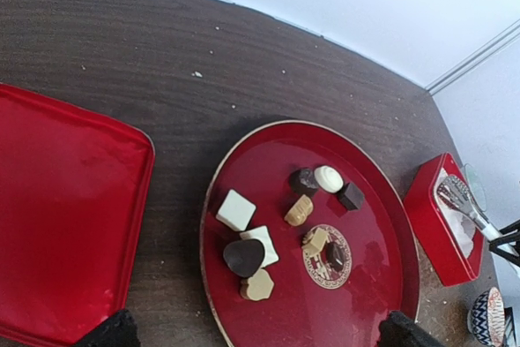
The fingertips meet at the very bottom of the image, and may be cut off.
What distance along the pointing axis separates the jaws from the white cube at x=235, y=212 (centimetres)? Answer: Around 15.1 cm.
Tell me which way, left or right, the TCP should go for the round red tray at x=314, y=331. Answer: Right.
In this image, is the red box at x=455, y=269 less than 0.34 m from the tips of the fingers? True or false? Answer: False.
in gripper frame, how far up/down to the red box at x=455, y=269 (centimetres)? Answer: Down by 20.5 cm.
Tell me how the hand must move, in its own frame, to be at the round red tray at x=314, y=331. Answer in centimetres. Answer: Right by 5.4 cm / down by 15.4 cm / forward by 11.0 cm.
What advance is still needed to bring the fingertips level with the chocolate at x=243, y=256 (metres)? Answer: Around 0.123 m.
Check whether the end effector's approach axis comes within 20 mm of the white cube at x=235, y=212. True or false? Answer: False.
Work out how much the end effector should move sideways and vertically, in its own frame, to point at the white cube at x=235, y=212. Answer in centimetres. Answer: Left by 2.0 cm / down by 4.2 cm.
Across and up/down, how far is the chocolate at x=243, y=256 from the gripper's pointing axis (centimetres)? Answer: Left by 1.2 cm / down by 6.7 cm.
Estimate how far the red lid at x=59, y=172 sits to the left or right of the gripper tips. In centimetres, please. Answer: Left by 15.8 cm.
